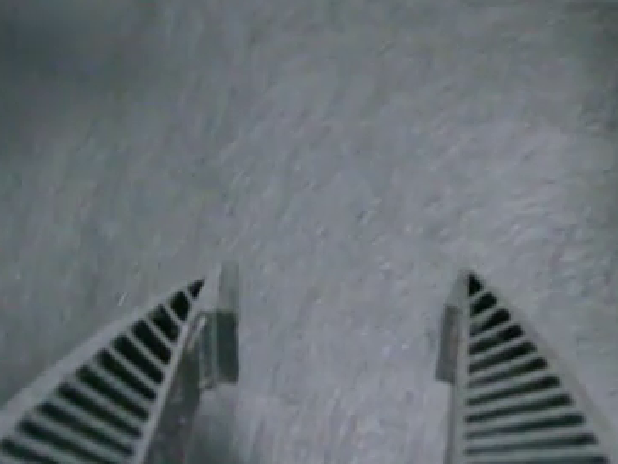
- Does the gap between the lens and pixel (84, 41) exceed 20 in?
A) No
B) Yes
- A
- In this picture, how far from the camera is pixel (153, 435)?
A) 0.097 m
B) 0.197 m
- A
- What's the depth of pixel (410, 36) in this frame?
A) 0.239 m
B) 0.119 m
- A
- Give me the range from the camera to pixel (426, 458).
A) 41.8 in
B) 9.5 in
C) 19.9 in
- B
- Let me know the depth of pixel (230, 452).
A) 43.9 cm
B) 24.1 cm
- B
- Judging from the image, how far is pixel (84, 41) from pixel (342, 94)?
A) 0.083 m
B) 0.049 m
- A
